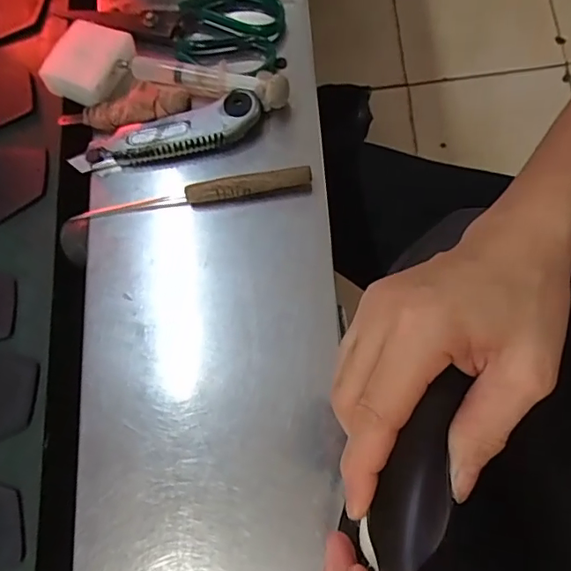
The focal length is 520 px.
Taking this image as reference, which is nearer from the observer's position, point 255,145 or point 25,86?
point 255,145

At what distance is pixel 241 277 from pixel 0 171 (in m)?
0.26

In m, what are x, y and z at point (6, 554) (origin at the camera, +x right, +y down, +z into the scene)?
(-0.205, 0.198, 0.376)

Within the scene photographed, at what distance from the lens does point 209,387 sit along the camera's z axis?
0.38 meters

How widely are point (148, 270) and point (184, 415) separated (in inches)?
4.78

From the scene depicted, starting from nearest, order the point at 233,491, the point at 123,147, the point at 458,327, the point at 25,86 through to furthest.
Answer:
the point at 458,327 → the point at 233,491 → the point at 123,147 → the point at 25,86

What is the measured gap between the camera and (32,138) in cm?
49.0

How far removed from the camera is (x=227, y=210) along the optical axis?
42.5 centimetres

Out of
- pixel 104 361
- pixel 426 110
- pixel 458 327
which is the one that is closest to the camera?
pixel 458 327

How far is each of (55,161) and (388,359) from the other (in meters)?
0.38

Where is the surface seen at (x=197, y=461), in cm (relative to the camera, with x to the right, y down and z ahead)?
(-6.2, 12.4, 36.5)

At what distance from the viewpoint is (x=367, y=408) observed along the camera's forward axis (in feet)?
0.71

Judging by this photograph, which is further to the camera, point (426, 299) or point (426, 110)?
point (426, 110)

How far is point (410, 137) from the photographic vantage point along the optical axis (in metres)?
1.36

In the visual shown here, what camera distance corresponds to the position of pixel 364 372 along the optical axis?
0.22 metres

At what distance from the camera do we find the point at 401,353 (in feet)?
0.69

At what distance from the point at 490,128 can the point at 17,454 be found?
1.33m

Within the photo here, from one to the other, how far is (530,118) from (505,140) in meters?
0.08

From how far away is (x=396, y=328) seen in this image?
0.21 metres

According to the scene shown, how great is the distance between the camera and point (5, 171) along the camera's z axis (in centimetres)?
48.4

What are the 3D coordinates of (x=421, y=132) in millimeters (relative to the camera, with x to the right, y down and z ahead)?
(353, -396, 1377)

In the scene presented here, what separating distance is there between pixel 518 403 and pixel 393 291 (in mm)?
68
